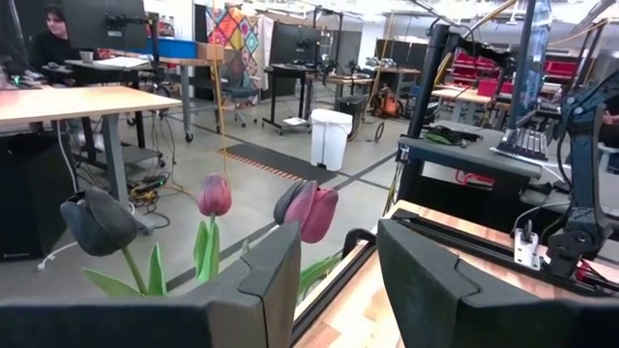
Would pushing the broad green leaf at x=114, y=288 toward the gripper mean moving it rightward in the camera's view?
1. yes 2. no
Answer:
1
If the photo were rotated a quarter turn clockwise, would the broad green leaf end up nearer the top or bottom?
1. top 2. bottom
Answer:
1
